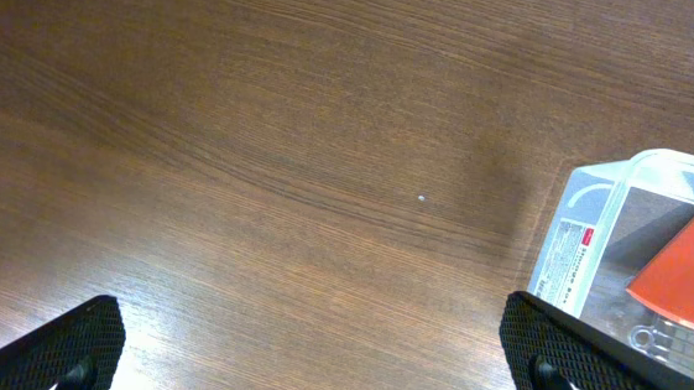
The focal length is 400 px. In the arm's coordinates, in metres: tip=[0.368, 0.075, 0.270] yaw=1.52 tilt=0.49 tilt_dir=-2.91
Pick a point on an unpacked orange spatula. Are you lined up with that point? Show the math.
Unpacked orange spatula: at (669, 287)
Going straight down, the gripper lands at: (359, 213)
Gap right in the picture ~ 0.244 m
Gap up in the picture ~ -0.052 m
Picture right, in the arm's axes = (cos(yaw), sin(yaw)) = (cos(1.52), sin(1.52)) = (0.051, 0.999)
Picture up, in the arm's axes = (-sin(yaw), cos(yaw)) = (-0.999, 0.051)
Move = gap right * picture right + gap up * picture up = 0.244 * (0.051, 0.999) + (-0.052) * (-0.999, 0.051) = (0.064, 0.241) m
Target = tip + move = (0.368, 0.075) + (0.064, 0.241) = (0.432, 0.316) m
Distance to move = sqrt(0.064**2 + 0.241**2) = 0.249 m
Lined up (within 0.02 m)? 0.249 >= 0.02, so no
